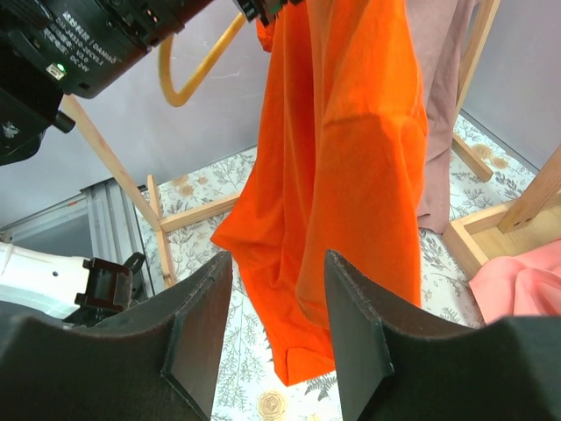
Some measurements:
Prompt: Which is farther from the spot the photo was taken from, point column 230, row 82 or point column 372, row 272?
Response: point column 230, row 82

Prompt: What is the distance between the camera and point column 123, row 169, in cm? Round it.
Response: 50

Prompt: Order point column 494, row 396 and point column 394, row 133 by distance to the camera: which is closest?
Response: point column 494, row 396

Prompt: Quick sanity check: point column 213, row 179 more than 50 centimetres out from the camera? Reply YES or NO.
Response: YES

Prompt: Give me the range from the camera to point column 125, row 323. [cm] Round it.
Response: 7

